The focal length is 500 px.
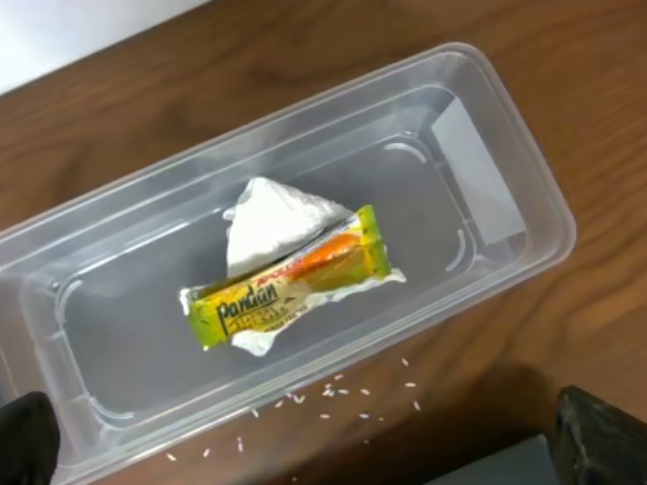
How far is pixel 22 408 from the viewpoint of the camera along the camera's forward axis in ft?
0.27

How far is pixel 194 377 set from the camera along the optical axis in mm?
338

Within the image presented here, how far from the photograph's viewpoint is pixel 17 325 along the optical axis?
32.0 cm

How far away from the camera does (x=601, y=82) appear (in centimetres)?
39.6

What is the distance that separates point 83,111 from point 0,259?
5.28 inches

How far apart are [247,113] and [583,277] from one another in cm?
27.3

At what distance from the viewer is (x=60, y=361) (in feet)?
1.08

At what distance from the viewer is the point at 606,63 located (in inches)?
15.71

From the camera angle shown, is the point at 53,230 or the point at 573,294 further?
the point at 573,294

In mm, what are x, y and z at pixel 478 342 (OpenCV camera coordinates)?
(109, 71, 358)

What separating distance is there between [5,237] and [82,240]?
0.182 feet

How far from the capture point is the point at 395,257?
1.184ft

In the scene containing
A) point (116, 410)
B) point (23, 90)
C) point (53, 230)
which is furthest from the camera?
point (23, 90)

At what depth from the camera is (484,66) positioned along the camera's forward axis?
0.30m

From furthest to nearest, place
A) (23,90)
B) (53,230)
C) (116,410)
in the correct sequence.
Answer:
1. (23,90)
2. (116,410)
3. (53,230)

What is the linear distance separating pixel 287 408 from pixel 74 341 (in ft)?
0.51

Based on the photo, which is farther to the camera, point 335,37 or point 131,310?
point 335,37

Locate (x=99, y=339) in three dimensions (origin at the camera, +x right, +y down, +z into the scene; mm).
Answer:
(-156, 68, 337)

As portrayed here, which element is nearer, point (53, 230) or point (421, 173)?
point (53, 230)

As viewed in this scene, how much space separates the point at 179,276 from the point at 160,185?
71 millimetres

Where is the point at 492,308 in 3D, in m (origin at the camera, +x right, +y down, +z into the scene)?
(0.120, 0.047, 0.363)

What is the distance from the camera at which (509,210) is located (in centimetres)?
33.5

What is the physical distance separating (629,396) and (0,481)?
394 millimetres
